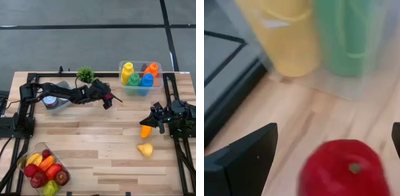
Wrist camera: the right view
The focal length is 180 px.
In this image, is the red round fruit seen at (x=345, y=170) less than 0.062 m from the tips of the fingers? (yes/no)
yes
